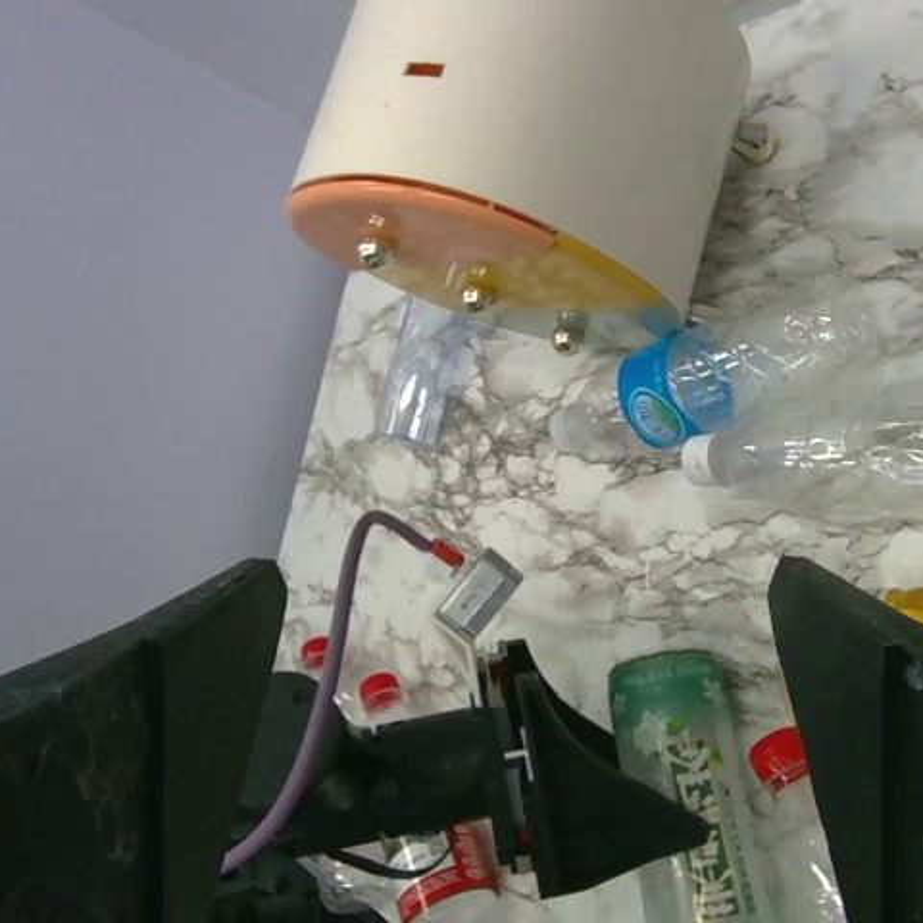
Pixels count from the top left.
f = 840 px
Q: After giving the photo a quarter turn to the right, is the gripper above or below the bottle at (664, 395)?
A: above
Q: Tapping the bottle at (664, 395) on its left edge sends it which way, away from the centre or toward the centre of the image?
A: away from the centre
